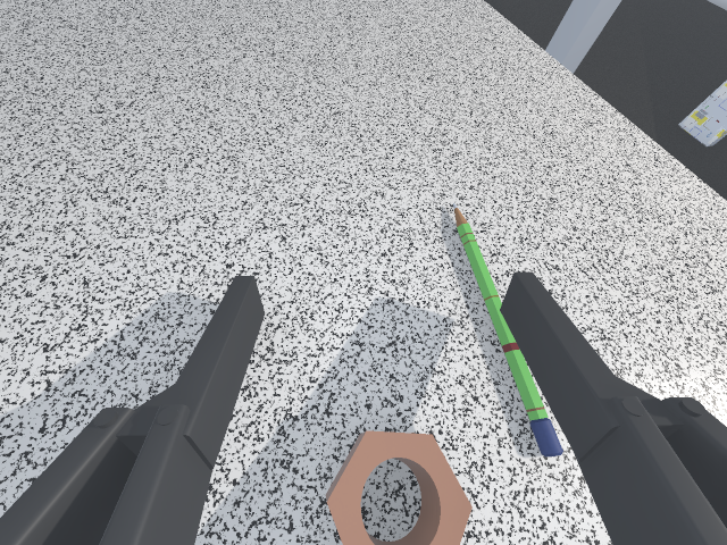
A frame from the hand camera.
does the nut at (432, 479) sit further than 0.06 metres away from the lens yep
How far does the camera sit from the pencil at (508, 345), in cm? 13.8 centimetres
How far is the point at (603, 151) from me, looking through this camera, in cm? 23.8 centimetres
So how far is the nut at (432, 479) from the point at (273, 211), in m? 0.141 metres
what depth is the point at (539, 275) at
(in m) 0.169 metres
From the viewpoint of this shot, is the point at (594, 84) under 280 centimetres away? yep
